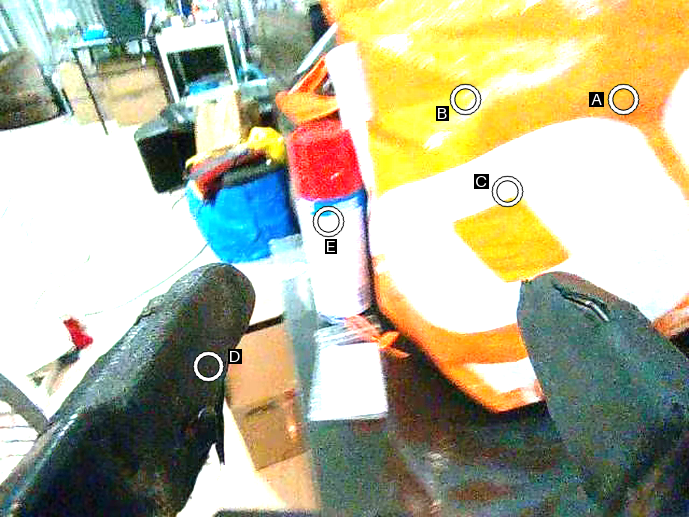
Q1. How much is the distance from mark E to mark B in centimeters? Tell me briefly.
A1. Roughly 17.3 cm.

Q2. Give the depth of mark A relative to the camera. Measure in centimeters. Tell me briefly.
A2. 23.2 cm, roughly.

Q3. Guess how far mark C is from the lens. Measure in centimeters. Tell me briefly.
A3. 25.5 cm or so.

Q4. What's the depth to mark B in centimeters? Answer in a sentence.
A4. The camera is 23.9 cm from mark B.

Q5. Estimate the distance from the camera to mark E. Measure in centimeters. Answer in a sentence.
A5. It's roughly 38.0 cm from the lens.

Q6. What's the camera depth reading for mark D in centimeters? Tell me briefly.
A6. Maybe 7.7 cm.

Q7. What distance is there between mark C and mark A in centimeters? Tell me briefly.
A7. roughly 7.6 cm

